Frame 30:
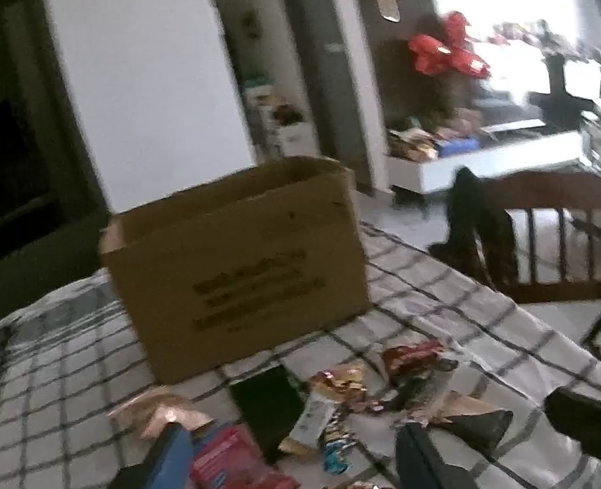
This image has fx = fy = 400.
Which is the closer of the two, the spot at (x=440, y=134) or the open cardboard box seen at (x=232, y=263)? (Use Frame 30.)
open cardboard box seen at (x=232, y=263)
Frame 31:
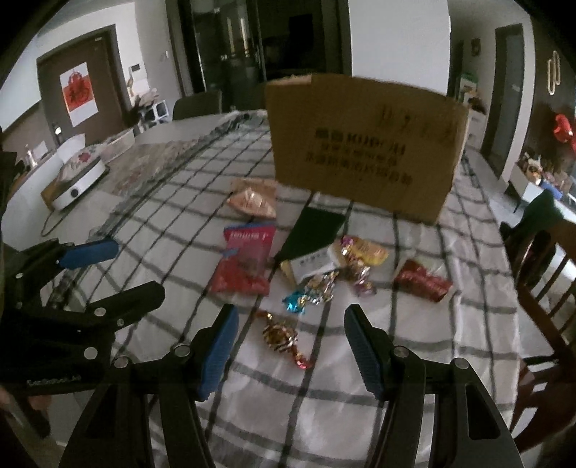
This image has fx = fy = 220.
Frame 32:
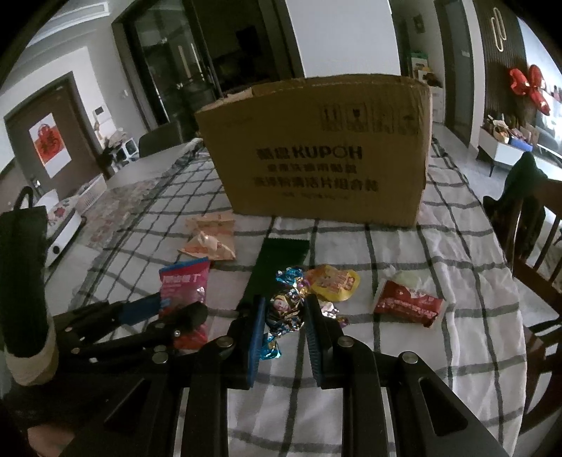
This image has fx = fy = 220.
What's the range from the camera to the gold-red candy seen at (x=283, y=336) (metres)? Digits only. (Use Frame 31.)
0.15
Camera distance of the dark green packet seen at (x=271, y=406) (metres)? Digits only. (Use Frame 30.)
0.30
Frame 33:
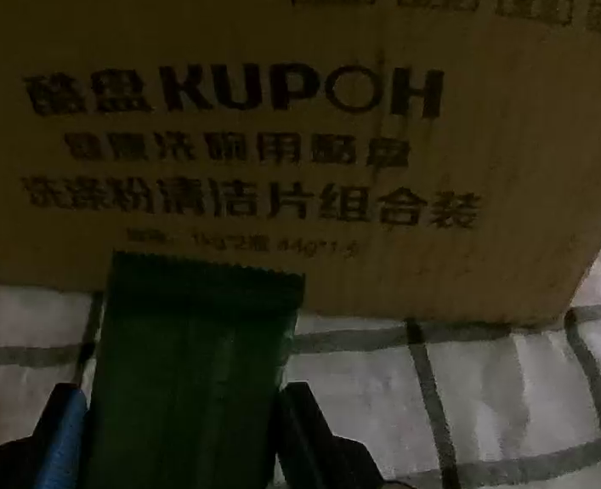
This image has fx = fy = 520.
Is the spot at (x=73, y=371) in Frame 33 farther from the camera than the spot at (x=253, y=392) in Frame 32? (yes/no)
yes
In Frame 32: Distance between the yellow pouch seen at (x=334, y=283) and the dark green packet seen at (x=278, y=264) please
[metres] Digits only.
0.06
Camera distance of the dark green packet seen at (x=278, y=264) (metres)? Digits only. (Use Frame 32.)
0.21
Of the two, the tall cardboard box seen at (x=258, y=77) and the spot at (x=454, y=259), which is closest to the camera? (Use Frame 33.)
tall cardboard box seen at (x=258, y=77)
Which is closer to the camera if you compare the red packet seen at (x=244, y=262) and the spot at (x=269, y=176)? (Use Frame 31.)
red packet seen at (x=244, y=262)
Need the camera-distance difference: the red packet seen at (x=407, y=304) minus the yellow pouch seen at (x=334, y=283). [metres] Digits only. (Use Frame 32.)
-0.03
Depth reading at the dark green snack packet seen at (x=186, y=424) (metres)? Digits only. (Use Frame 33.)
0.11
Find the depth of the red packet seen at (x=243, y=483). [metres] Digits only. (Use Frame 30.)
0.23
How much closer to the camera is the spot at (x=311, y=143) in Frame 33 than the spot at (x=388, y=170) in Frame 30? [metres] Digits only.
2.54
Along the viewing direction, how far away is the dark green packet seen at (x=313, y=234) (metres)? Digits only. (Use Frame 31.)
0.24
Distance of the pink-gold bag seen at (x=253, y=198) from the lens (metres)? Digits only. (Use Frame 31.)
0.26
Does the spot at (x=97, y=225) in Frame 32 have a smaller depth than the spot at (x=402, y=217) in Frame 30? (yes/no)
yes
